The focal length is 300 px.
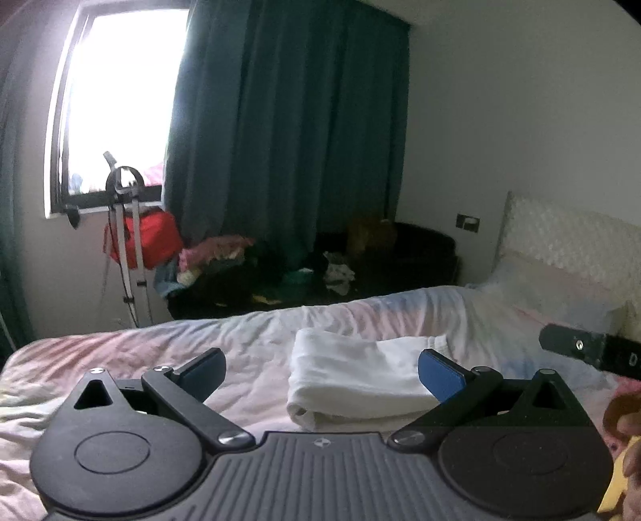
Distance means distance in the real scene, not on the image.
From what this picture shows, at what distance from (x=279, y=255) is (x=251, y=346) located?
817 mm

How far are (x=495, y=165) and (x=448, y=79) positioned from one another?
0.69 meters

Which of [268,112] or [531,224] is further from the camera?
[268,112]

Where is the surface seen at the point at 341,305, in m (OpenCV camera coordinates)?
(0.046, 0.094, 0.947)

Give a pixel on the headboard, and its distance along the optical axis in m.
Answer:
[568,248], 1.049 m

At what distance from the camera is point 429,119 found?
1667 millimetres

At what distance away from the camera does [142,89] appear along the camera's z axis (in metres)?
1.26

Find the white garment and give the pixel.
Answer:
(361, 376)

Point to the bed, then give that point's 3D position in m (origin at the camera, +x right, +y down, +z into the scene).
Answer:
(120, 360), at (-0.484, 0.197, 0.552)

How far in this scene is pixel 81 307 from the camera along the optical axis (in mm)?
1403

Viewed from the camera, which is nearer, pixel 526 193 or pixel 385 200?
pixel 526 193

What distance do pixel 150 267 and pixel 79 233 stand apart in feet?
2.11

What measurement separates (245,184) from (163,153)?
559 millimetres

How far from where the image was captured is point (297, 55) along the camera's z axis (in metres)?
1.43

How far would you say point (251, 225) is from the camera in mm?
1655

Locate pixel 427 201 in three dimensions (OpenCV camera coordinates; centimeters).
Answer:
(64.3, -47.9, 178.1)

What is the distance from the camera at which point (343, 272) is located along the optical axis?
5.130 feet

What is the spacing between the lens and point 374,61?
161.5 centimetres

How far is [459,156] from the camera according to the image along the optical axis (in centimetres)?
153.6

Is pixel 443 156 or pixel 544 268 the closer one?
pixel 544 268
